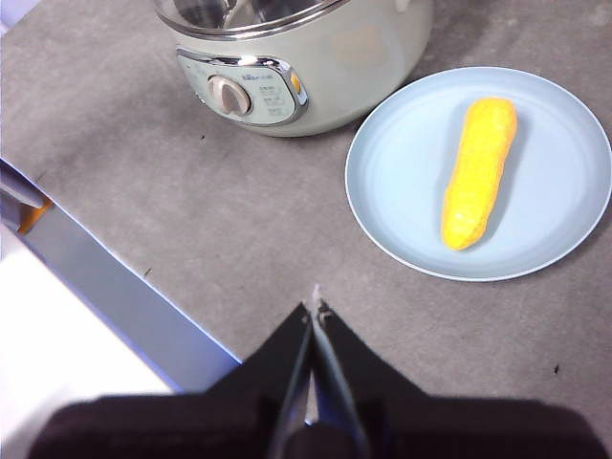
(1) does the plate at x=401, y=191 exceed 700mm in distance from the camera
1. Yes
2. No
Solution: 2
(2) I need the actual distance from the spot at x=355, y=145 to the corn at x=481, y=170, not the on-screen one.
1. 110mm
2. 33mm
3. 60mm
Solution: 1
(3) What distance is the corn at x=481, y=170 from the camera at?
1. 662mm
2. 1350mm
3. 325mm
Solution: 3
